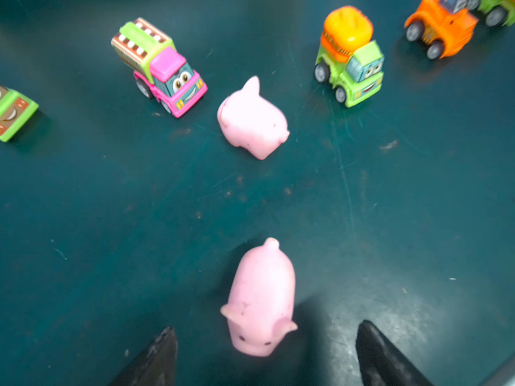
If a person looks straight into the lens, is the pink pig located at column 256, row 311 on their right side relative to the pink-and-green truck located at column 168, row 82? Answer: no
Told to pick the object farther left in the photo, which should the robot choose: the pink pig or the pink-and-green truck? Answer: the pink-and-green truck
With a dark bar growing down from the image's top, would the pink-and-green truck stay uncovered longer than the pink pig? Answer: no
